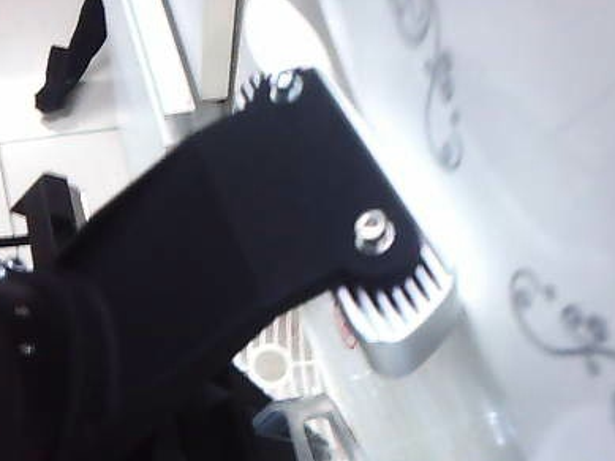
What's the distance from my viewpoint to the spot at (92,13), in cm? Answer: 104.9cm
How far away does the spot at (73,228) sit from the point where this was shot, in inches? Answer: 8.1in
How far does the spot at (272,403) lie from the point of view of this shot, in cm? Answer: 19.8cm
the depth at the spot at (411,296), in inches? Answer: 5.3in
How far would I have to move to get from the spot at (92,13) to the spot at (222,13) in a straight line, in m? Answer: 0.702m
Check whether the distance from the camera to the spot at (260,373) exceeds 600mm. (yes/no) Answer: No
